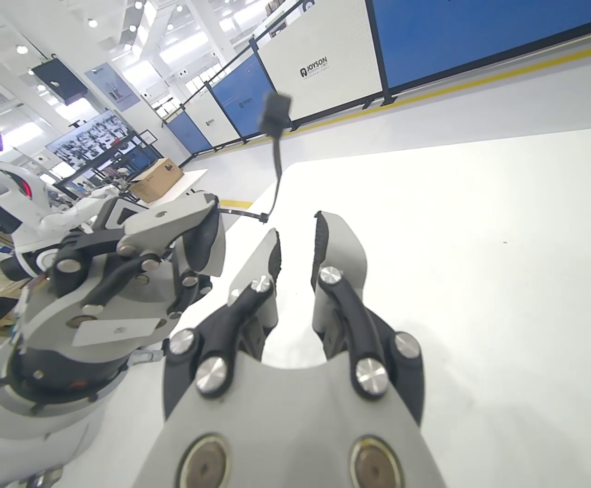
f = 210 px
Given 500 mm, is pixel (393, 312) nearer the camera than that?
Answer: yep
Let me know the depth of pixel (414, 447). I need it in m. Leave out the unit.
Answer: 0.046
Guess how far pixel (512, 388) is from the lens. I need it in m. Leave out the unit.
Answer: 0.176
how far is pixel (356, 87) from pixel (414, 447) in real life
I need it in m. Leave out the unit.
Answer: 2.796
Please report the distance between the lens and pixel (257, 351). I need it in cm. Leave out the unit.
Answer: 8.2
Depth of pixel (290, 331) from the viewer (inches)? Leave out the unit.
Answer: 11.8
